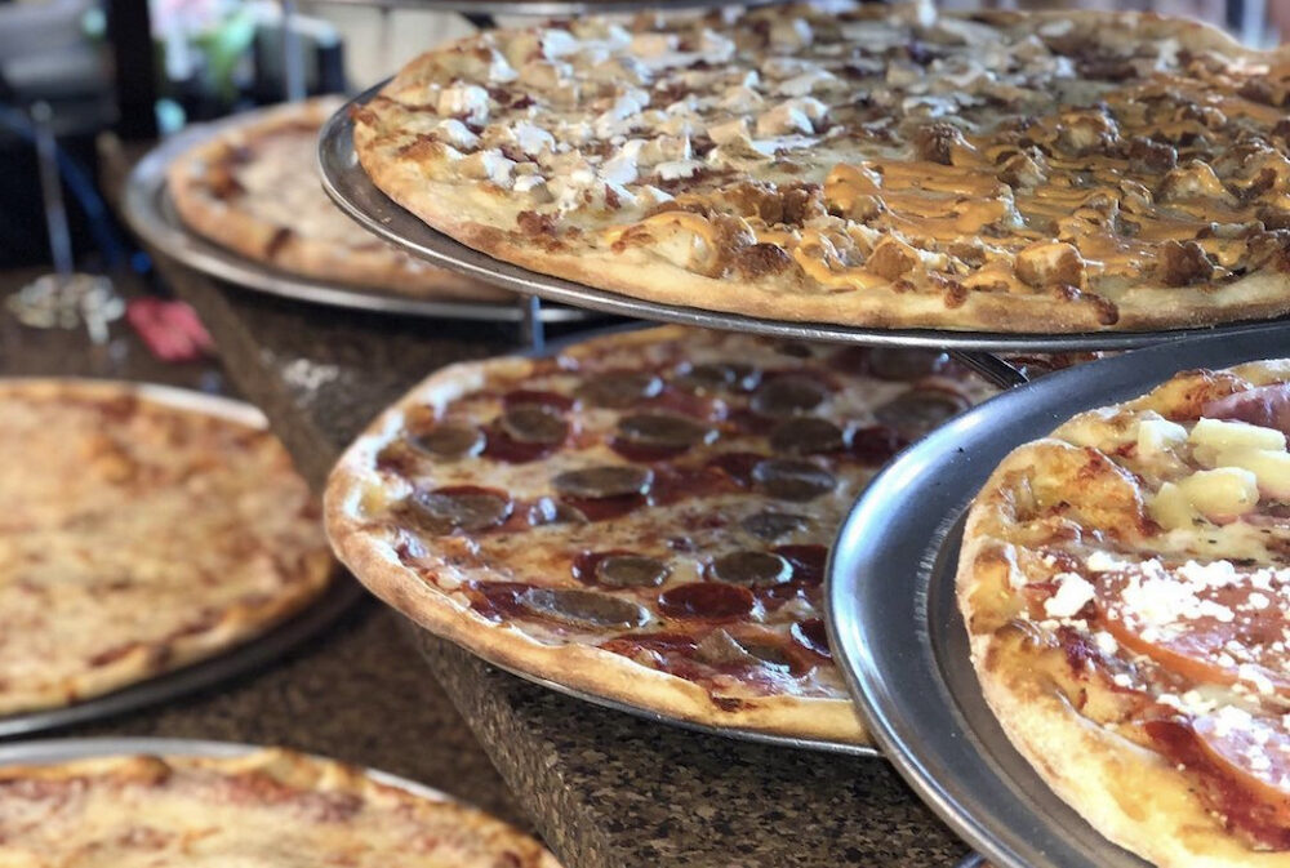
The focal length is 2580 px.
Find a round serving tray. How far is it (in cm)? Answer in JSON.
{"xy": [262, 277], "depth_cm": 191.5}
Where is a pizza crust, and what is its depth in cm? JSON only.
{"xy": [510, 640], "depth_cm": 132.6}
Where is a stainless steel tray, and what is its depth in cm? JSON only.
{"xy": [663, 719], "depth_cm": 129.0}
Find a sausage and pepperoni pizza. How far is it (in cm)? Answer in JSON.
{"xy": [640, 512], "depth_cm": 153.3}
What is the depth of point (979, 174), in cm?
143.0
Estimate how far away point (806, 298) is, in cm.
130.7
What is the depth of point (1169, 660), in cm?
109.2
